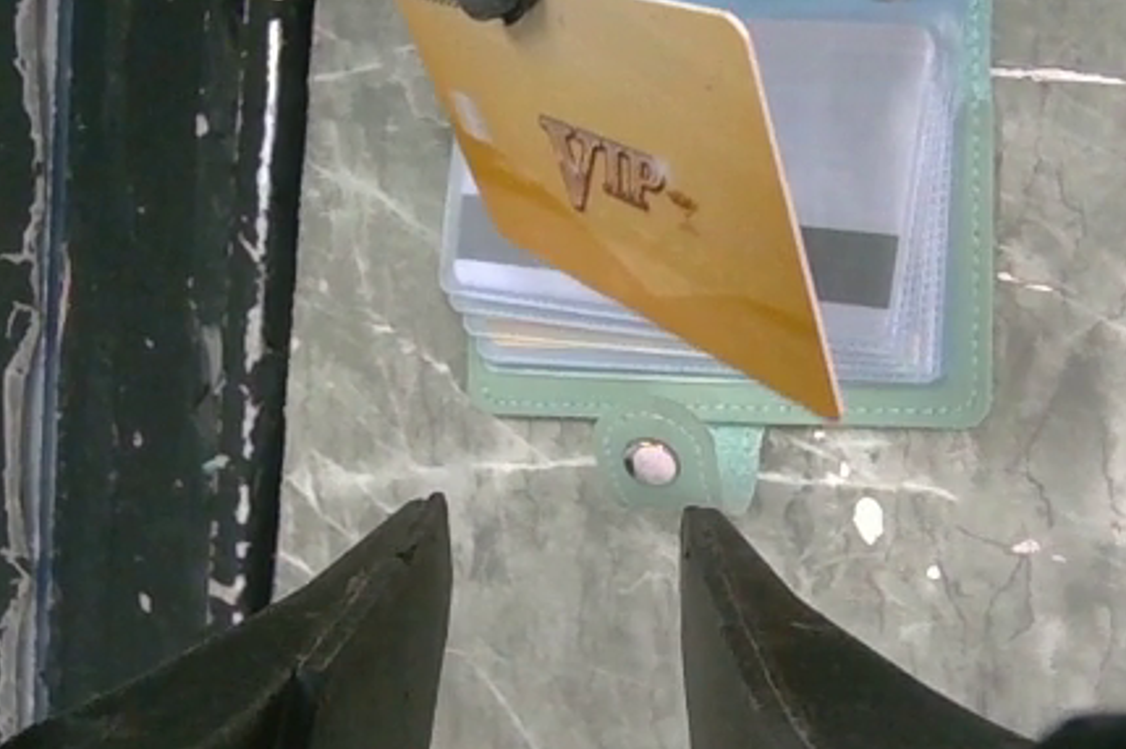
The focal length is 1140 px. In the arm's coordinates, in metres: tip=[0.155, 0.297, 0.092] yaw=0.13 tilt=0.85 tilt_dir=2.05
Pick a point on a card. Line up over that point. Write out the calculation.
Card: at (600, 95)
Going straight down, the gripper lands at: (725, 451)
Error right in the image ≈ 0.009 m (as if seen from straight overhead; perspective puts the point's pixel left of the landing spot)
Error up in the image ≈ 0.055 m
Image right, in the arm's axes = (cos(yaw), sin(yaw)) = (cos(0.13), sin(0.13)) = (0.992, 0.130)
Image up, in the arm's axes = (-sin(yaw), cos(yaw)) = (-0.130, 0.992)
Move = error right * image right + error up * image up = 0.009 * (0.992, 0.130) + 0.055 * (-0.130, 0.992) = (0.002, 0.056) m
New position = tip + move = (0.155, 0.297) + (0.002, 0.056) = (0.157, 0.353) m
Length of the move = sqrt(0.002^2 + 0.056^2) = 0.056 m
Lined up before the move (within 0.02 m)? 0.056 >= 0.02, so no
